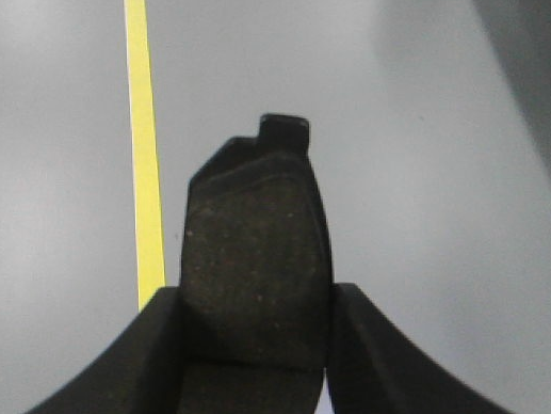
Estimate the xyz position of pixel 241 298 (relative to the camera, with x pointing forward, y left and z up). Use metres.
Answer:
(0.117, 0.008, -0.020)

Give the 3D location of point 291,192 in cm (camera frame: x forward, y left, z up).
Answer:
(11.4, -0.3, 0.3)

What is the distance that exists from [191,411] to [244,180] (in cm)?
5.3

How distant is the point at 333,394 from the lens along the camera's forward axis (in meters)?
0.12

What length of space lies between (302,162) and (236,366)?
4.8 cm

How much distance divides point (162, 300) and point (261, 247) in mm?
24

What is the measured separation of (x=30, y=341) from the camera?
103.9cm

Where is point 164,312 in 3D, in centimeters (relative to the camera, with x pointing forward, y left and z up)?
(10.1, 2.1, -2.0)

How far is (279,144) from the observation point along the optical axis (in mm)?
118

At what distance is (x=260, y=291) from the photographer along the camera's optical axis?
0.386 feet

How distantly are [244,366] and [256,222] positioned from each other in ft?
0.11

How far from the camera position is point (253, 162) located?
11.6 centimetres

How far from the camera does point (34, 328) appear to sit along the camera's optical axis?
1051mm

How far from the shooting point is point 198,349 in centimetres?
11.7

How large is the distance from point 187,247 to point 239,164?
0.02m

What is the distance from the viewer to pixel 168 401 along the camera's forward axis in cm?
9.8

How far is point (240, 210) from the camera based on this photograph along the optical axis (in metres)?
0.12
